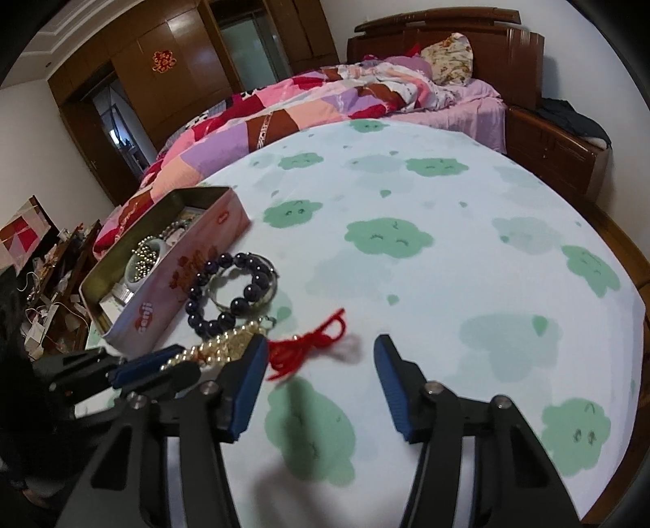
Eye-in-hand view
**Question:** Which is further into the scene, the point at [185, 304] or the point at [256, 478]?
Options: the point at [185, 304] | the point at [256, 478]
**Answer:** the point at [185, 304]

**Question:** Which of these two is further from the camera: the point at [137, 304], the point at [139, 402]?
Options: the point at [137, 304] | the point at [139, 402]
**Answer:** the point at [137, 304]

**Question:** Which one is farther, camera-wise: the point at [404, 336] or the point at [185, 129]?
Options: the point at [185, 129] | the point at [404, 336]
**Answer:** the point at [185, 129]

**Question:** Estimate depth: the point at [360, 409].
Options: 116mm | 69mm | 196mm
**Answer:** 116mm

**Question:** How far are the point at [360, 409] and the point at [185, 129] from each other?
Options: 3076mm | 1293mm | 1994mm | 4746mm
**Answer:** 1994mm

